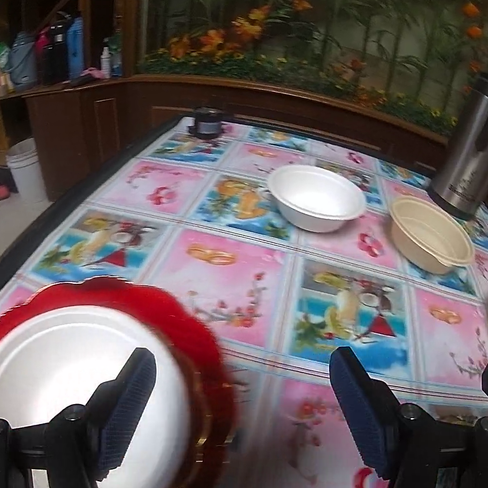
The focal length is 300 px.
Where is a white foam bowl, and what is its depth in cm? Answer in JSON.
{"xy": [317, 197], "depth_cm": 41.2}
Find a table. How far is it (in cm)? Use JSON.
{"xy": [305, 439], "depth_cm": 20.1}
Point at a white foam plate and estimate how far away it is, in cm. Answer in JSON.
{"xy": [62, 381], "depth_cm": 18.2}
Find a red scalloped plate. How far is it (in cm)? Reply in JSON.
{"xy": [178, 323], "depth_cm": 21.8}
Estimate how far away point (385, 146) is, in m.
1.164
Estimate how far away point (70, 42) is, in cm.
102.0
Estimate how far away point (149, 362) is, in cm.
11.0
